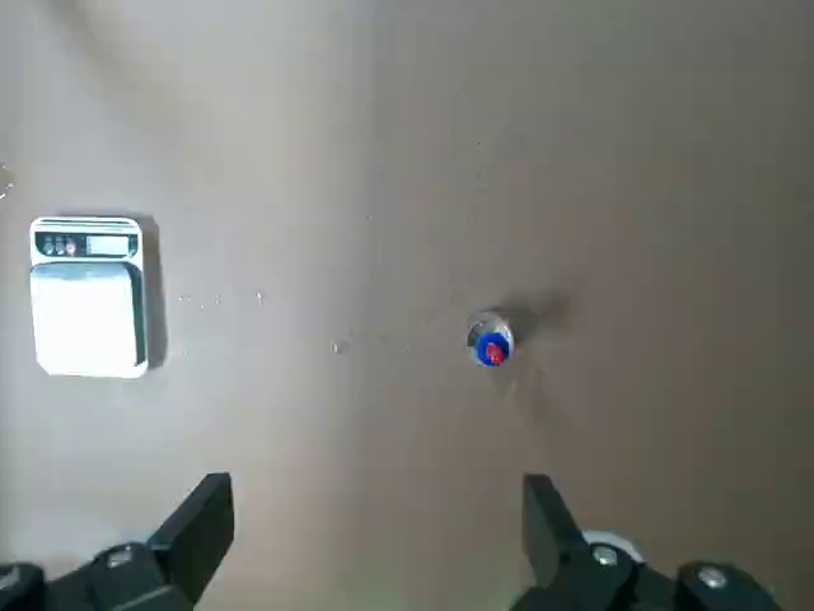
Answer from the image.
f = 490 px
1. Counting pixel columns from the left edge, does the bottle at x=490, y=337 sit in a higher-numbered column than the balance? Return JSON.
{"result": "yes"}
2. Suppose the balance and a cup placed at the exact middle of the image trade positions. Which way does the balance travel, left or right? Return JSON.
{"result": "right"}
